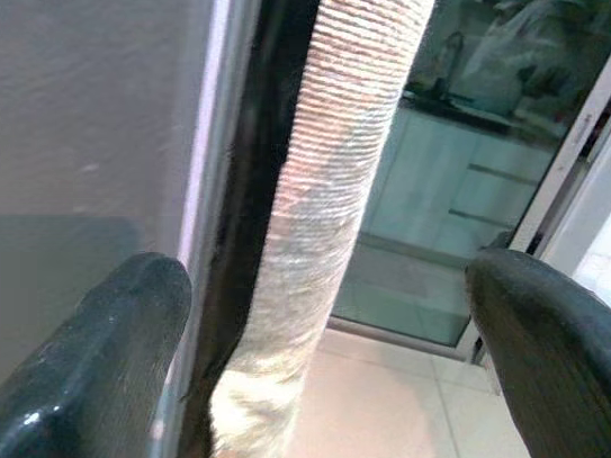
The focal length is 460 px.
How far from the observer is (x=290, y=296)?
0.124 metres

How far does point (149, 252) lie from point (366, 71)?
0.062 m

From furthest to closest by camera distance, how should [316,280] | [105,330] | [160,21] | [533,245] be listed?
[533,245], [316,280], [160,21], [105,330]

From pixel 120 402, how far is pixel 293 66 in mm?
70

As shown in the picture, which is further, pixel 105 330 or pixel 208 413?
pixel 208 413

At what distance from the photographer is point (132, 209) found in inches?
4.34

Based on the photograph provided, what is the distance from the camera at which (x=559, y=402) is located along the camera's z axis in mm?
70

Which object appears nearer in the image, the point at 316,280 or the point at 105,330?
the point at 105,330

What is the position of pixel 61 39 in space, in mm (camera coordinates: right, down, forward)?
(-49, -38, 91)

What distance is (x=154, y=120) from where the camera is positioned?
106mm

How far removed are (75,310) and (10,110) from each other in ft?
0.183

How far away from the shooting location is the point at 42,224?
0.106 metres

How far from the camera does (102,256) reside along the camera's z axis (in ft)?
0.358

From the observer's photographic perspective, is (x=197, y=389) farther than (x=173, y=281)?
Yes

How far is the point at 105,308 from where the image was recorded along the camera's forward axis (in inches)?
2.77

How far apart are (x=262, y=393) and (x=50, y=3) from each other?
4.42 inches

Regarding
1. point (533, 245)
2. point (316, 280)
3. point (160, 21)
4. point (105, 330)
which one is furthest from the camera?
point (533, 245)

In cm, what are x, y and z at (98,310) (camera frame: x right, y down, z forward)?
(-3.2, 1.3, 7.0)

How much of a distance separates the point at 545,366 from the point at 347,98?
6.4cm

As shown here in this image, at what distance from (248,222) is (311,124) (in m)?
0.026

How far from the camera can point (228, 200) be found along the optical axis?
0.112 metres

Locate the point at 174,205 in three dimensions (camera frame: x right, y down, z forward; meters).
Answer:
(-0.033, -0.006, 0.115)

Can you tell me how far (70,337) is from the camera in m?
0.064
